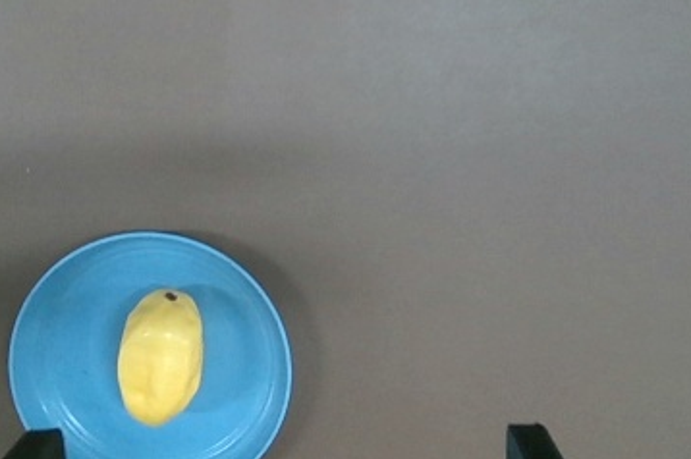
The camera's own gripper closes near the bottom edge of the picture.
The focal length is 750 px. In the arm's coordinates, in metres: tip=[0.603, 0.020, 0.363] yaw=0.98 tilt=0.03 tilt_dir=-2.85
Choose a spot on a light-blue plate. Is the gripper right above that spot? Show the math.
Light-blue plate: pixel (72, 319)
Where the gripper would land: (329, 203)
Error right in the picture ≈ -0.185 m
Error up in the picture ≈ -0.081 m
Picture right, in the arm's axes = (cos(yaw), sin(yaw)) = (cos(0.98), sin(0.98)) = (0.557, 0.830)
Picture up, in the arm's axes = (-sin(yaw), cos(yaw)) = (-0.830, 0.557)
Move = error right · picture right + error up · picture up = -0.185 · (0.557, 0.830) + (-0.081) · (-0.830, 0.557) = (-0.036, -0.199) m
Target = tip + move = (0.603, 0.020) + (-0.036, -0.199) = (0.567, -0.179) m
Distance to move = √((-0.036)² + (-0.199)²) = 0.202 m
Lined up (within 0.02 m)? 0.202 ≥ 0.02, so no
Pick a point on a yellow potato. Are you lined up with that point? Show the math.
Yellow potato: pixel (163, 340)
Where the gripper would land: (329, 203)
Error right in the picture ≈ -0.106 m
Error up in the picture ≈ -0.079 m
Picture right, in the arm's axes = (cos(yaw), sin(yaw)) = (cos(0.98), sin(0.98)) = (0.557, 0.830)
Picture up, in the arm's axes = (-sin(yaw), cos(yaw)) = (-0.830, 0.557)
Move = error right · picture right + error up · picture up = -0.106 · (0.557, 0.830) + (-0.079) · (-0.830, 0.557) = (0.007, -0.132) m
Target = tip + move = (0.603, 0.020) + (0.007, -0.132) = (0.610, -0.112) m
Distance to move = √(0.007² + (-0.132)²) = 0.132 m
Lined up (within 0.02 m)? 0.132 ≥ 0.02, so no
